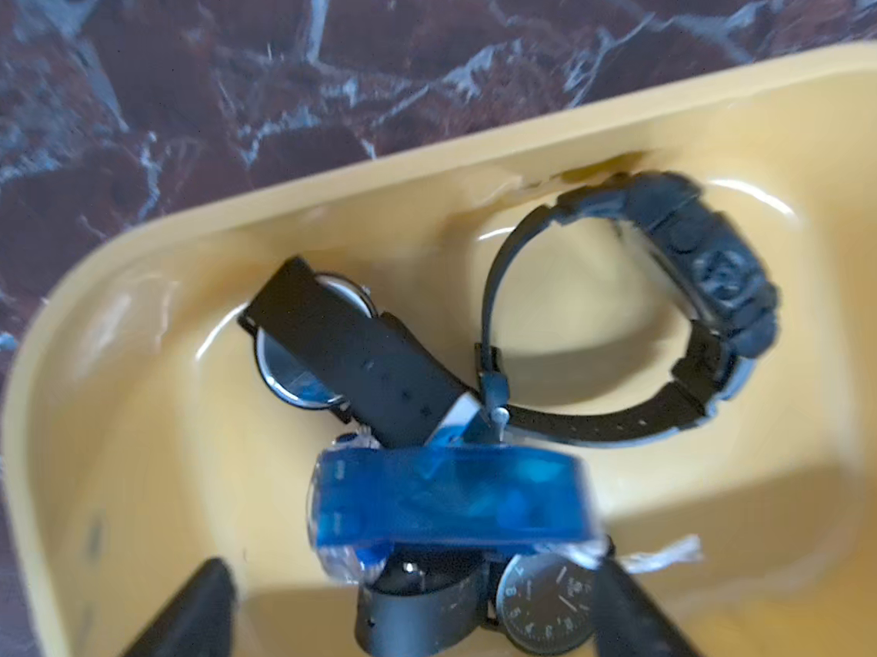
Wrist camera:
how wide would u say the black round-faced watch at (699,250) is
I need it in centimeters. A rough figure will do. around 8 centimeters
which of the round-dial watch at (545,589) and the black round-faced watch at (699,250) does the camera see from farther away the round-dial watch
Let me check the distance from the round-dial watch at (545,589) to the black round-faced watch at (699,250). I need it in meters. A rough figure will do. around 0.11 meters
